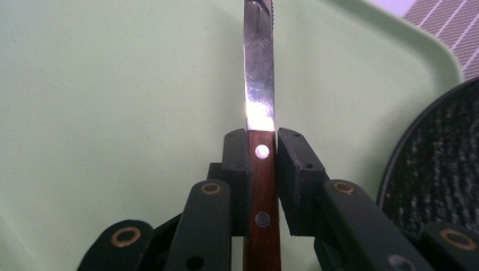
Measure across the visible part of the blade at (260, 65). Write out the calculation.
Real size ≈ 1.2 cm
Edge pixels: (244, 65), (272, 65)
Size in pixels = 272 - 244 = 28 px
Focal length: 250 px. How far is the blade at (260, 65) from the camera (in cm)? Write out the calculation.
Depth = focal length * real size / size in pixels = 250 * 1.2 / 28 = 10.7 cm
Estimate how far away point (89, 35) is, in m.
0.19
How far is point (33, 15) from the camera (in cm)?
19.7
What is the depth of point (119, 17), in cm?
18.9
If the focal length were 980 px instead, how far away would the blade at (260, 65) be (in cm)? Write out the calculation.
Depth = focal length * real size / size in pixels = 980 * 1.2 / 28 = 42.0 cm
